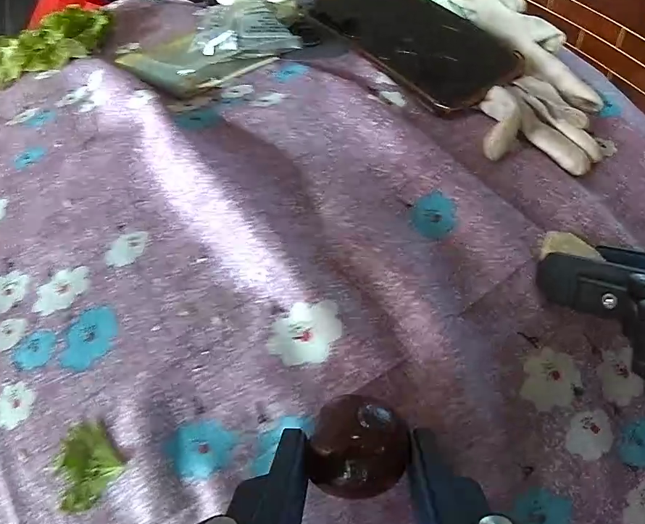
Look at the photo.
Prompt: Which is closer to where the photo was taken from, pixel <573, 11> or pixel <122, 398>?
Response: pixel <122, 398>

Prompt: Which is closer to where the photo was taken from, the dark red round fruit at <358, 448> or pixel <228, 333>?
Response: dark red round fruit at <358, 448>

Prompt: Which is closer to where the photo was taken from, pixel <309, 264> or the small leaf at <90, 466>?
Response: small leaf at <90, 466>

